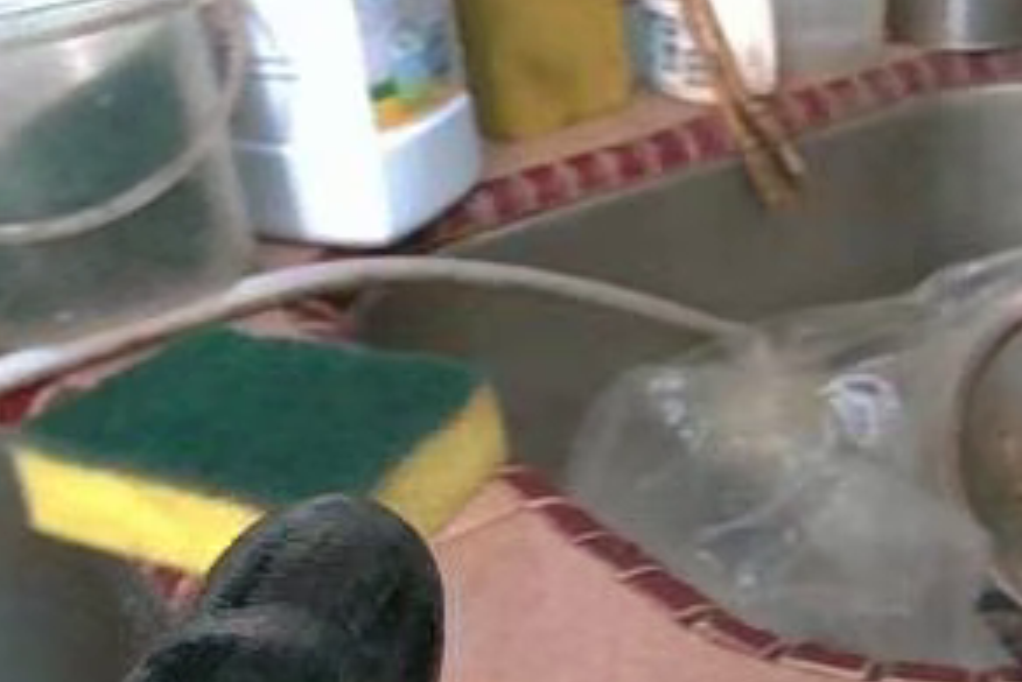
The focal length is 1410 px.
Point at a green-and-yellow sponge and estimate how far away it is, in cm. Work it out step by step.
Position in the image: (225, 428)
Edges: (22, 482), (495, 402)
Span in the image = sqrt((495 - 22)**2 + (482 - 402)**2) = 480 px
Actual span ~ 11.1 cm
Depth = focal length * actual span / span in the image = 1410 * 11.1 / 480 = 32.6 cm
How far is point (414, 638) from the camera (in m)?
0.097
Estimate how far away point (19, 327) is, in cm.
40.1
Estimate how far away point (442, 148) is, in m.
0.485
